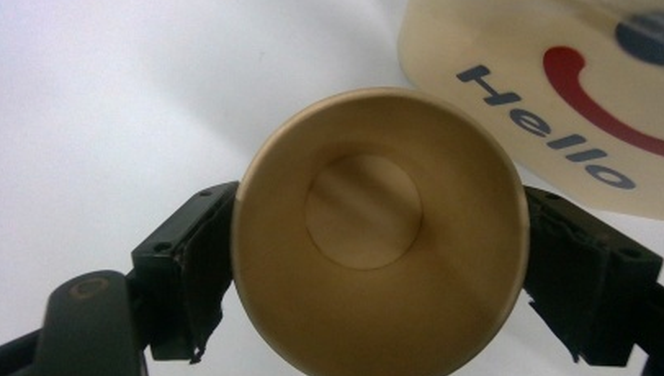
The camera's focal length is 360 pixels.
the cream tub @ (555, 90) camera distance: 0.094 m
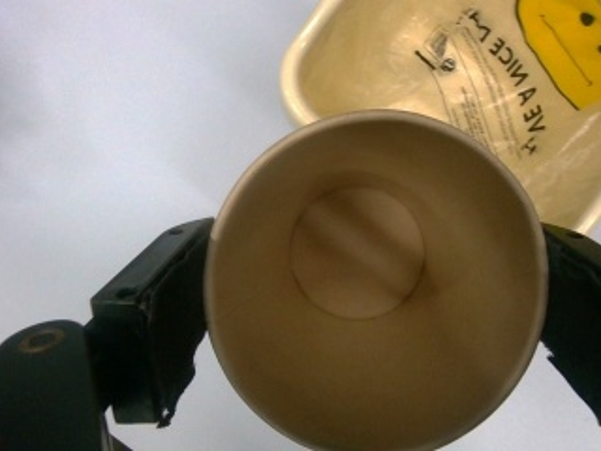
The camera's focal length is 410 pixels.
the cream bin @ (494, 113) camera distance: 0.300 m
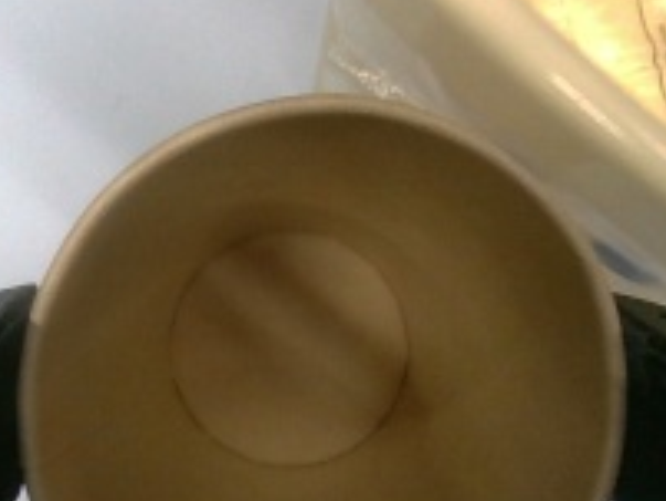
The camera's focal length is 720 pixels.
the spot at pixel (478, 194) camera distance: 0.090 m
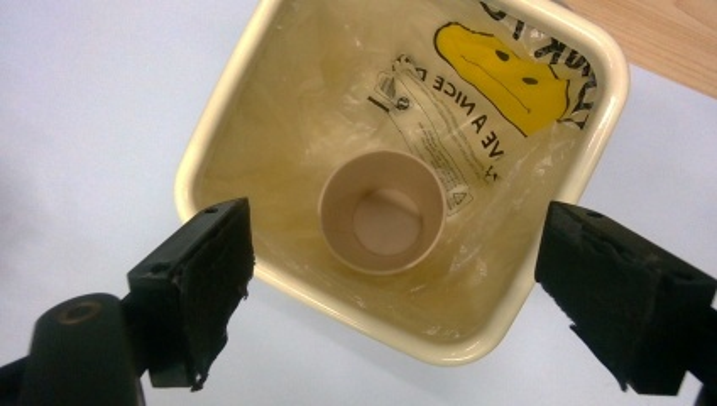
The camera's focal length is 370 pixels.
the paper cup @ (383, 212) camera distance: 0.289 m
